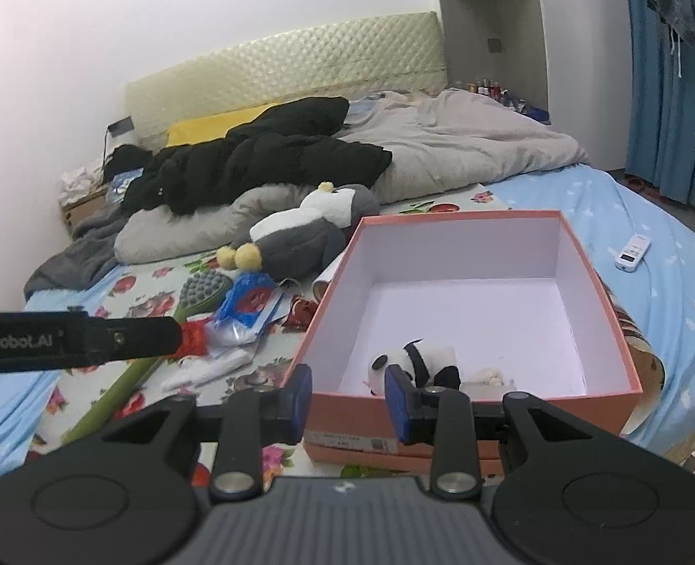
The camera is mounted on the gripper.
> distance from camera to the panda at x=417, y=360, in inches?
around 16 inches
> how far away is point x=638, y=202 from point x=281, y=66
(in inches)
around 71 inches
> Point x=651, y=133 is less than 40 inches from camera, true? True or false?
false
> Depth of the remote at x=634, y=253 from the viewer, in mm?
around 531 millimetres
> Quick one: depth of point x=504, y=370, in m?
around 0.42 metres
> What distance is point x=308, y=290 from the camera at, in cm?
around 65 centimetres
